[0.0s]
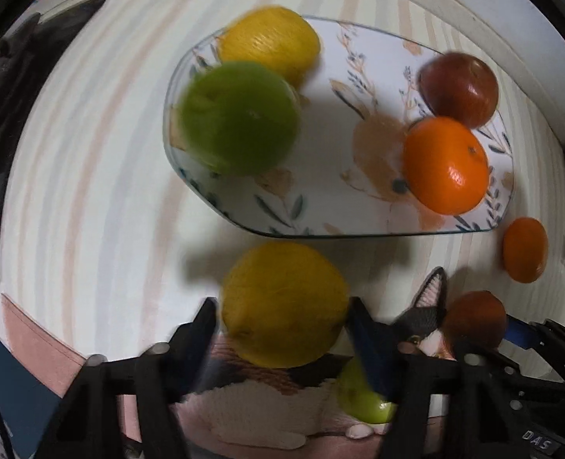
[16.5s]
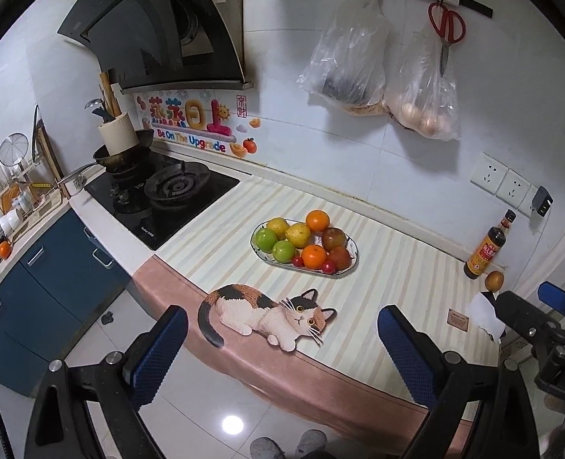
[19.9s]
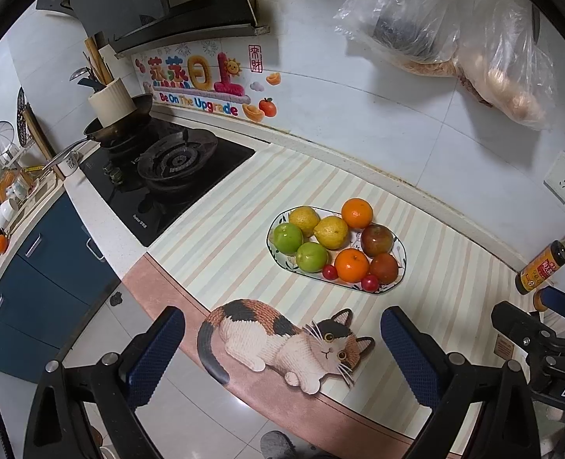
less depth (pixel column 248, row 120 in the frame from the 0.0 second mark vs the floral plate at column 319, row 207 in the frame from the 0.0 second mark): pixel column 248, row 120 in the frame from the 0.0 second mark
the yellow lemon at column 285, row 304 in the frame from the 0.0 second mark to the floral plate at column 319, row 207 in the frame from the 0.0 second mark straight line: 6.5cm
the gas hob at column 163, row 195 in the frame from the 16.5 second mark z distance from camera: 75.9cm
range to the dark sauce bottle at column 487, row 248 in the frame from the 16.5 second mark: 48.4cm
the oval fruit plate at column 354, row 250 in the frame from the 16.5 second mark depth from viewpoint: 60.2cm
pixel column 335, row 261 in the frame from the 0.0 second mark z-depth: 14.7cm
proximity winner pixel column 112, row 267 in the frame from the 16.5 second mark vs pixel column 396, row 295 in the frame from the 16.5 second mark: pixel column 396, row 295 in the frame from the 16.5 second mark
